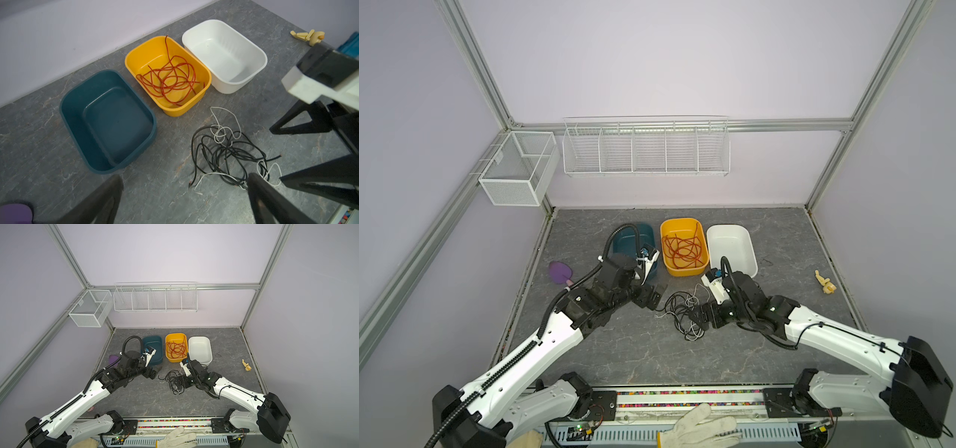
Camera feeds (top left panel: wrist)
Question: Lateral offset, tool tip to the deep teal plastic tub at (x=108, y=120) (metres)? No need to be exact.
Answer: left: 0.20 m

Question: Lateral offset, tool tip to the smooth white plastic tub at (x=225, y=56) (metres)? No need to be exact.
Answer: right: 0.16 m

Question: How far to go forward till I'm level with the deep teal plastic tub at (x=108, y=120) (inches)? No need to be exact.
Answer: approximately 10 in

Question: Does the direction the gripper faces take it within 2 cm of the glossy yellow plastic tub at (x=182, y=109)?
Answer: no

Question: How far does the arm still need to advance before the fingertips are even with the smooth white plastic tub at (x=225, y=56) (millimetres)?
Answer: approximately 413 mm

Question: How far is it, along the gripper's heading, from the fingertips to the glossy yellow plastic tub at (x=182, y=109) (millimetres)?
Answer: approximately 221 mm

